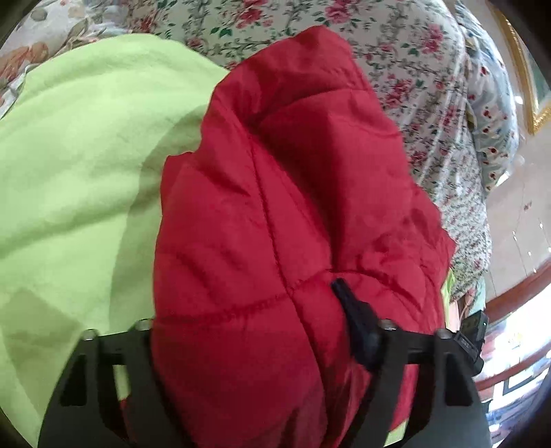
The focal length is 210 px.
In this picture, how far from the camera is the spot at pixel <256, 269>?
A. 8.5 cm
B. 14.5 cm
A
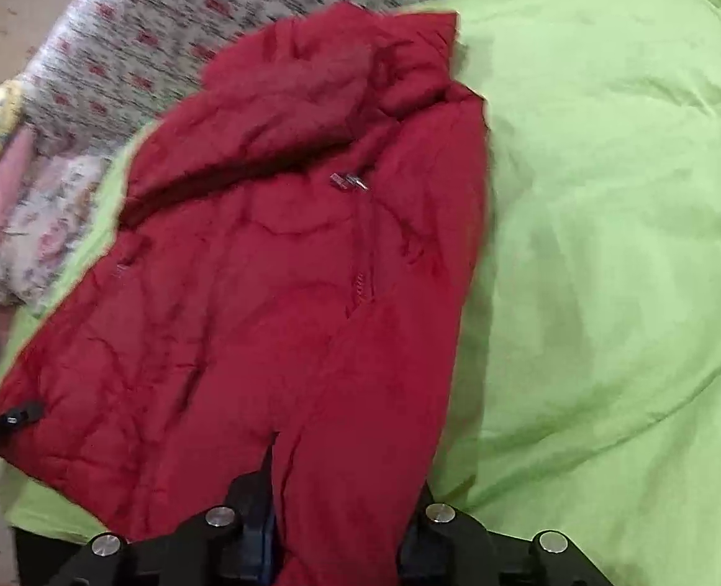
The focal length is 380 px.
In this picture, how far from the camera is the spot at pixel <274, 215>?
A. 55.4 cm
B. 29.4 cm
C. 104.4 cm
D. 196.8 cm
B
